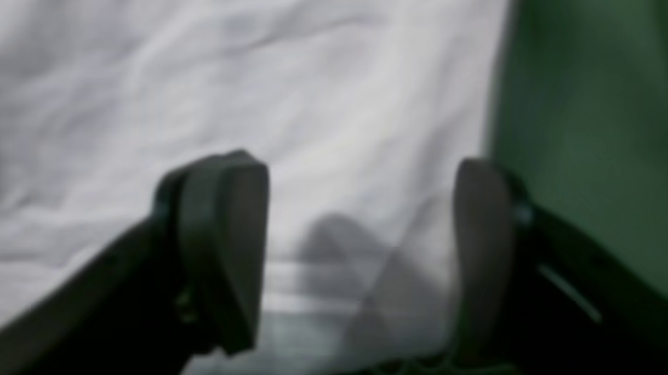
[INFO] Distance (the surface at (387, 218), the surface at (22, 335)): 9 cm.
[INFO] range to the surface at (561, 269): 7 cm.
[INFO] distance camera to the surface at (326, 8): 14 cm.
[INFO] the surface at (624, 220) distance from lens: 11 cm.
